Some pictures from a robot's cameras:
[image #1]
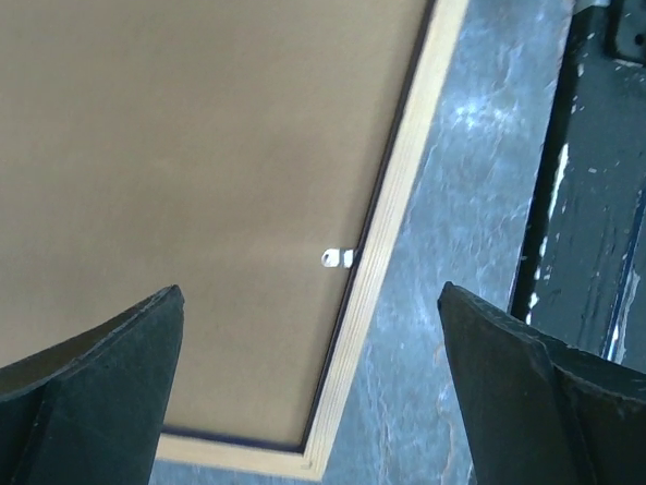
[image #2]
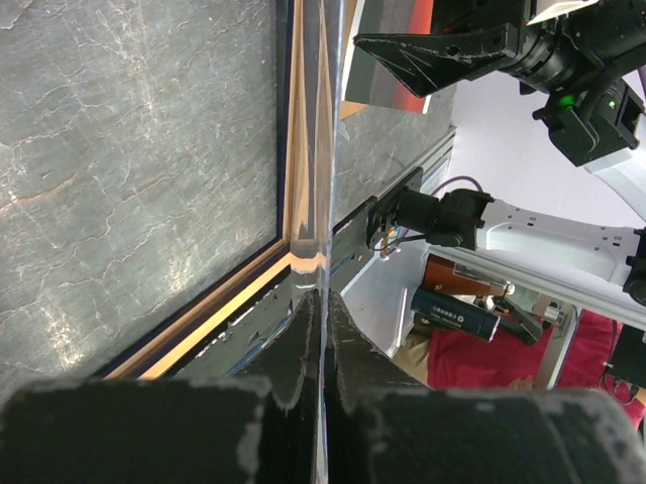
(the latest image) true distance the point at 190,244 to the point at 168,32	5.9 in
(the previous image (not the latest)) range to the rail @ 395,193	10.2 in
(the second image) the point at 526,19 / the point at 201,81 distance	9.6 in
